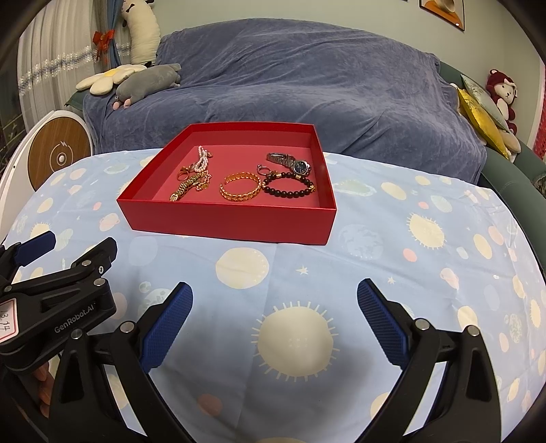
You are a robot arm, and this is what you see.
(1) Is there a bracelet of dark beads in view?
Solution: Yes, a bracelet of dark beads is in view.
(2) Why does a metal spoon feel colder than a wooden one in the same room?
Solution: Metal conducts heat away from your hand faster than wood does.
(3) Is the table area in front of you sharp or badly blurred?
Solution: It is fairly sharp.
(4) Let me know the depth of the point at [362, 142]. Roughly is fine. Spell it out.
Solution: Seventy-three centimetres.
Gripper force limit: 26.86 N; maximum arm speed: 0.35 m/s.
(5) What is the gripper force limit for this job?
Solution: 26.86 N
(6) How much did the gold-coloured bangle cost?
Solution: I can't tell its price from the photo.
(7) Need to know if the shallow red tray @ [225, 220] is further from the camera than the silver watch @ [290, 162]. Return a boolean.
Solution: False
